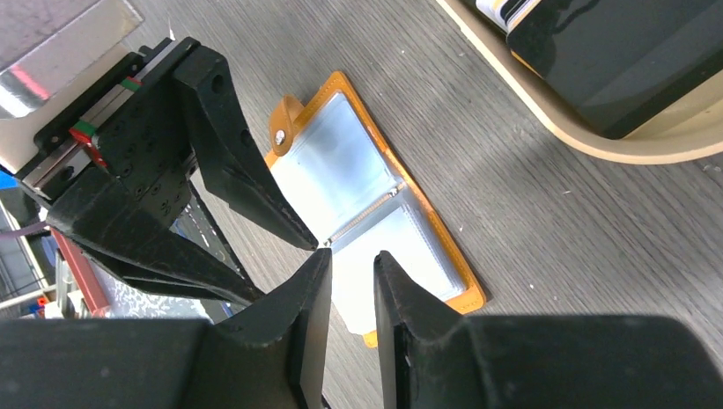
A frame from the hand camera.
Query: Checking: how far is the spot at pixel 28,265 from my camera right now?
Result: 126.5 inches
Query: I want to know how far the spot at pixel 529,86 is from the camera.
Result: 5.1 inches
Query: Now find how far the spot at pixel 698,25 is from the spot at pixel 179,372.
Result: 5.9 inches
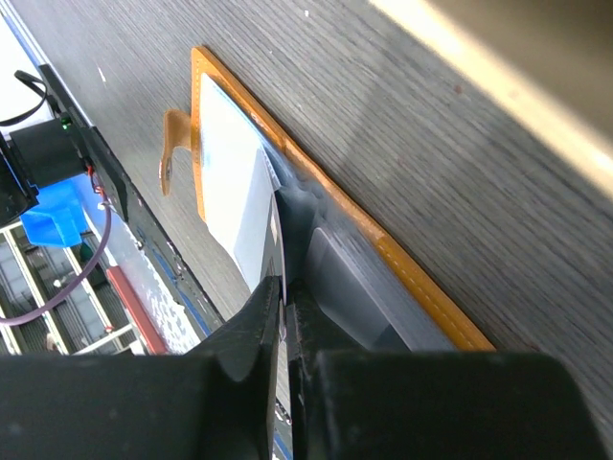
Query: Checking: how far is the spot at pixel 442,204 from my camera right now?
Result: 3.7 inches
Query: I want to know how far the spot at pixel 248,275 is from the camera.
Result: 7.6 inches
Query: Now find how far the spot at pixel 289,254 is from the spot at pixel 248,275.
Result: 2.4 inches
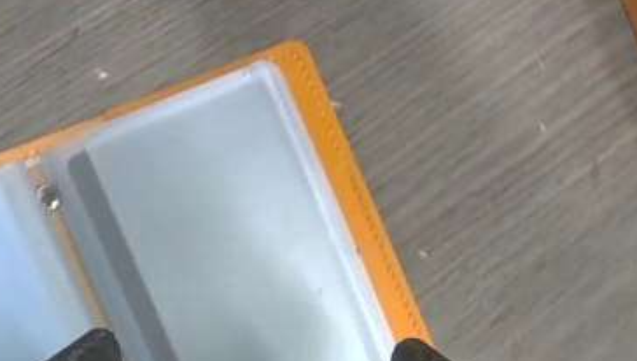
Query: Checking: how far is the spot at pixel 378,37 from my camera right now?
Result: 8.9 inches
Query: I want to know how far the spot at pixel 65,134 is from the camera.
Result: 7.5 inches
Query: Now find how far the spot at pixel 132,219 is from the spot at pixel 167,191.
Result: 0.4 inches
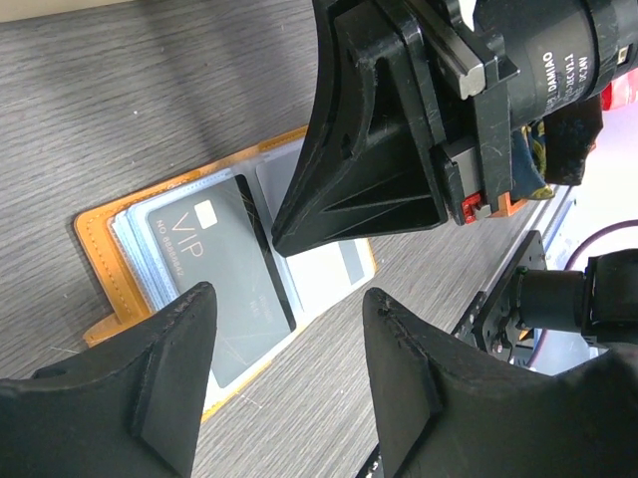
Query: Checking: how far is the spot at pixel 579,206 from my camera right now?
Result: 27.7 inches
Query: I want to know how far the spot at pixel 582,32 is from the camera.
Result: 5.3 inches
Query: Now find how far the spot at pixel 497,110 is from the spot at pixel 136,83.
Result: 5.5 inches
